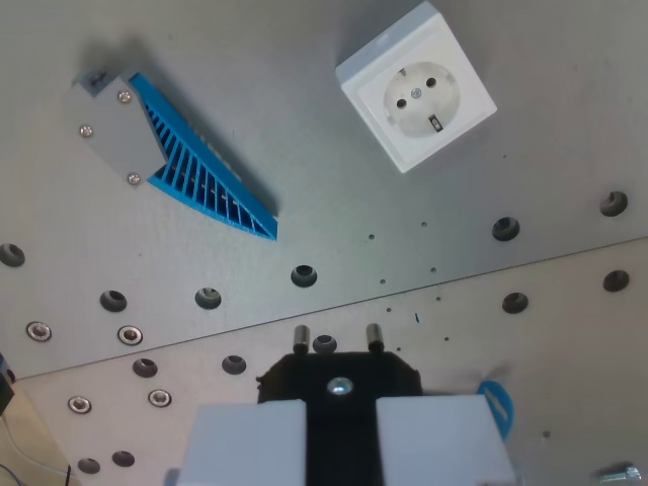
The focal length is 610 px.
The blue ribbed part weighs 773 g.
What distance is the point @ (192, 161) from the camera at? Use inches. Tell me briefly. -> About 14.2 inches from the camera.
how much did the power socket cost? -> Can't tell the price from the photo.
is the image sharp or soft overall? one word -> Soft
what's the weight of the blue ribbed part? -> 773 g
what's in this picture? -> A top-down view of a grey metal surface with holes, a white power socket, a blue ribbed part on a grey screwed block, and a gripper at the bottom edge.
